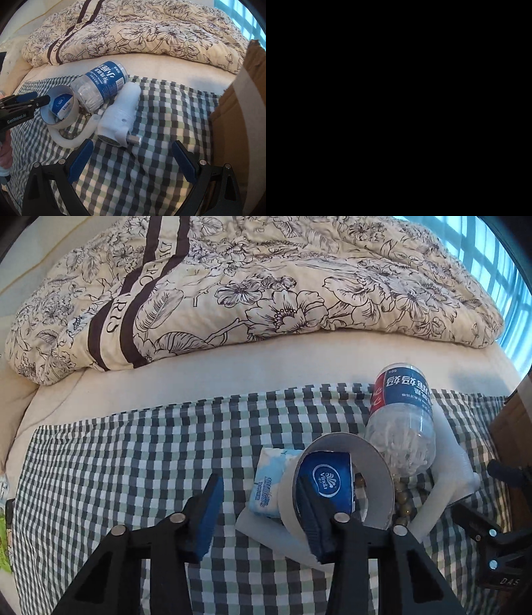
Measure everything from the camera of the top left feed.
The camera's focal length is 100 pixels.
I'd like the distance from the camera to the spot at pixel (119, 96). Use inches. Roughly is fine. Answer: roughly 6 in
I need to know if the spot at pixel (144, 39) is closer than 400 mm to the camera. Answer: yes
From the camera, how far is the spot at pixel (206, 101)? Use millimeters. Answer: roughly 152 mm
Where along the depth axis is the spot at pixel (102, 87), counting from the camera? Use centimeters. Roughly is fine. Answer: roughly 14 cm
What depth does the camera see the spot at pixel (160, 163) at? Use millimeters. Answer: roughly 112 mm
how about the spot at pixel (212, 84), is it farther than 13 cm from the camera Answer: yes
